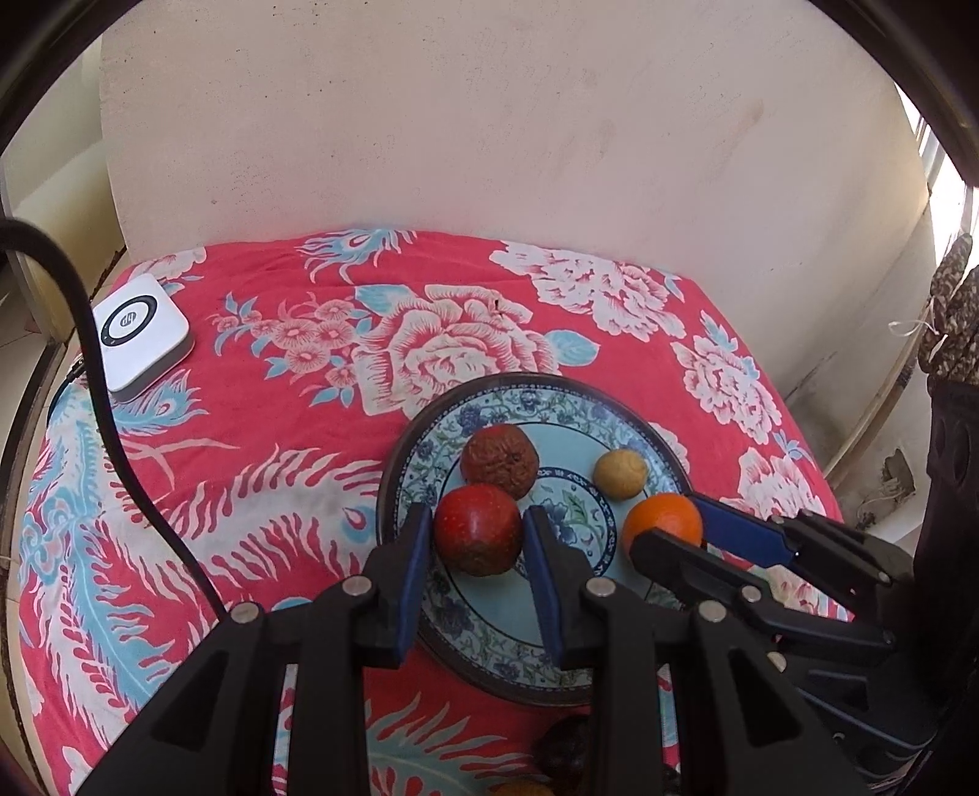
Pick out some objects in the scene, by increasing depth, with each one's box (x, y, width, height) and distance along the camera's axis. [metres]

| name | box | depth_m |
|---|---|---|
| blue floral plate | [377, 373, 312, 333] | 0.118 |
| brown wrinkled fruit | [460, 424, 79, 76] | 0.133 |
| red floral tablecloth | [19, 230, 819, 566] | 0.141 |
| small yellow fruit | [592, 449, 57, 51] | 0.152 |

